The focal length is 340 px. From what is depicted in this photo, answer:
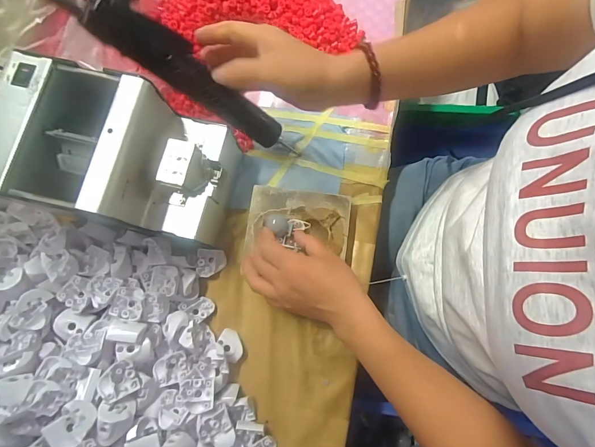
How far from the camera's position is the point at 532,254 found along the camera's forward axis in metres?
0.19

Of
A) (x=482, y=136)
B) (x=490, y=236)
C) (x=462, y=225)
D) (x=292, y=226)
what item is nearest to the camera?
(x=490, y=236)

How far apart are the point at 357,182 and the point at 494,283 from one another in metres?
0.23

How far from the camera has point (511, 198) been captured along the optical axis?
0.680 ft

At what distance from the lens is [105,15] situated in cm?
29.6

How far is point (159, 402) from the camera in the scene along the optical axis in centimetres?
35.5

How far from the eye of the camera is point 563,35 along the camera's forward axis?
10.03 inches

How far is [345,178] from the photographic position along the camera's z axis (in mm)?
422

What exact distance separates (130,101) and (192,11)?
0.22 meters

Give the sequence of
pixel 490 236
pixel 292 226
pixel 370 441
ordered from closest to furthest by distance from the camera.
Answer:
pixel 490 236
pixel 292 226
pixel 370 441

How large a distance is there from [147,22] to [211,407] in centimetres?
36.2

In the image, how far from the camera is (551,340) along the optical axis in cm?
17.0

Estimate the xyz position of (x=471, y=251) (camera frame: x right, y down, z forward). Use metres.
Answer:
(0.146, 0.023, 0.278)

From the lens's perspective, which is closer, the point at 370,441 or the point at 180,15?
the point at 180,15

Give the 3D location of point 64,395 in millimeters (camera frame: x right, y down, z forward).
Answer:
(-211, 157, 329)

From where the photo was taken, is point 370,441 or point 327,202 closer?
point 327,202

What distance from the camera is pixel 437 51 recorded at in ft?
0.97

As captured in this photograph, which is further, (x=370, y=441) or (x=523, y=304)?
(x=370, y=441)

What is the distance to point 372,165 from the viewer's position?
0.42m

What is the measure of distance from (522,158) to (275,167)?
0.28m

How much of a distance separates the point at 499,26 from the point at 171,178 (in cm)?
32.2

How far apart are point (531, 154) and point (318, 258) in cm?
19.2

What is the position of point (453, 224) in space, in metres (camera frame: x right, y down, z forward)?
(0.152, 0.001, 0.323)
